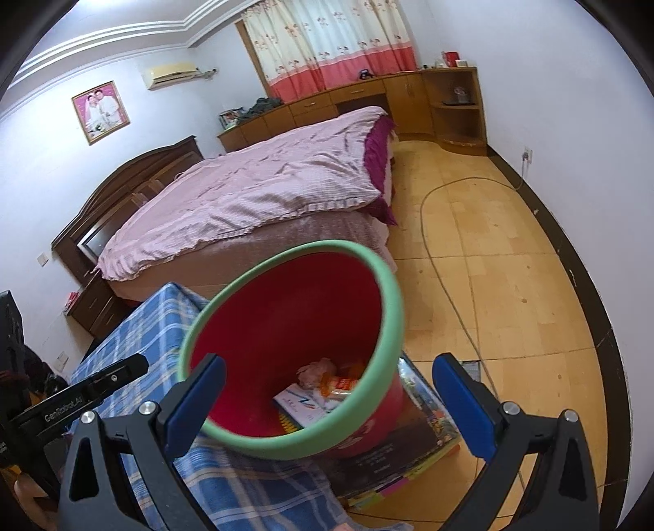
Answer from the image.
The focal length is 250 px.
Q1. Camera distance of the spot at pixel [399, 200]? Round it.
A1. The range from the camera to the spot at pixel [399, 200] is 147 centimetres.

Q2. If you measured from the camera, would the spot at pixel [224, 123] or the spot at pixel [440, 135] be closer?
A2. Comparing the spot at pixel [224, 123] with the spot at pixel [440, 135], the nearer to the camera is the spot at pixel [440, 135].

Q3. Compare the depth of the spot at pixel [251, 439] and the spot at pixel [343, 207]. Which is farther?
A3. Between the spot at pixel [251, 439] and the spot at pixel [343, 207], the more distant from the lens is the spot at pixel [343, 207].

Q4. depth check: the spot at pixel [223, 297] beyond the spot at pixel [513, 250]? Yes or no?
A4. No.

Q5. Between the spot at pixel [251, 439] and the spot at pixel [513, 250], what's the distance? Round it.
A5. The Euclidean distance from the spot at pixel [251, 439] to the spot at pixel [513, 250] measures 120 centimetres.

